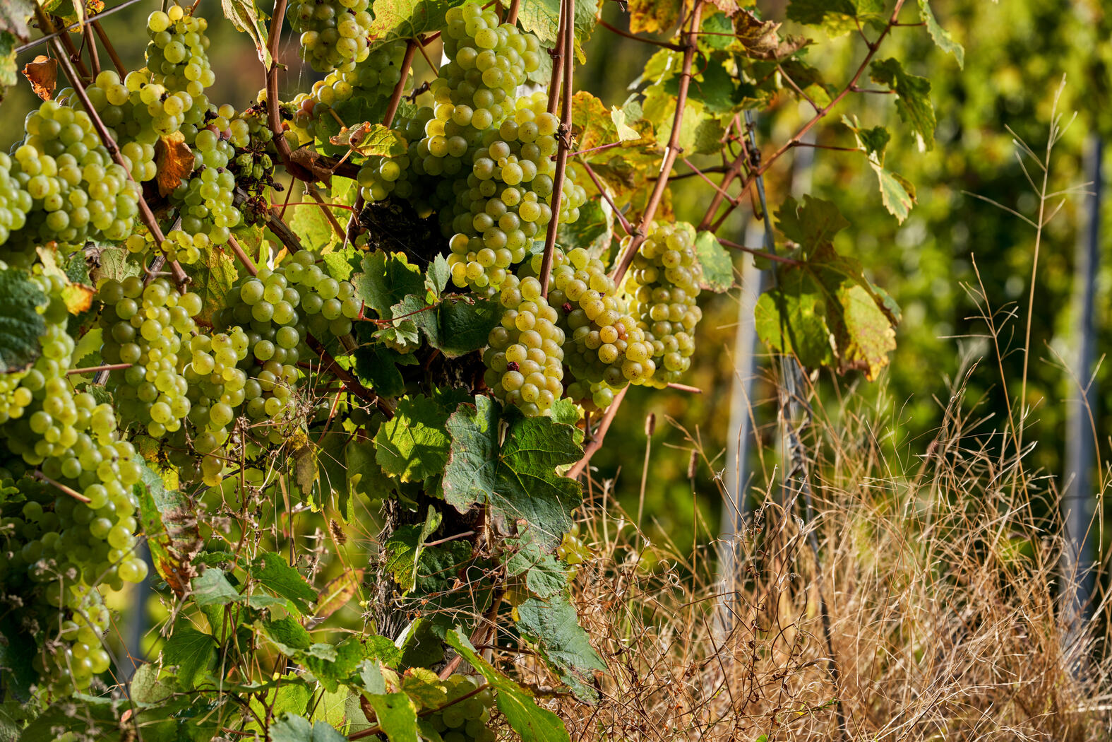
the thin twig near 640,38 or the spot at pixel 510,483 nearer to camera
the spot at pixel 510,483

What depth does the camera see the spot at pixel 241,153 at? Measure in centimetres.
76.0 centimetres

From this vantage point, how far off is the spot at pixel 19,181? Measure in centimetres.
63.1 centimetres

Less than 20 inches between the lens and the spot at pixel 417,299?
no

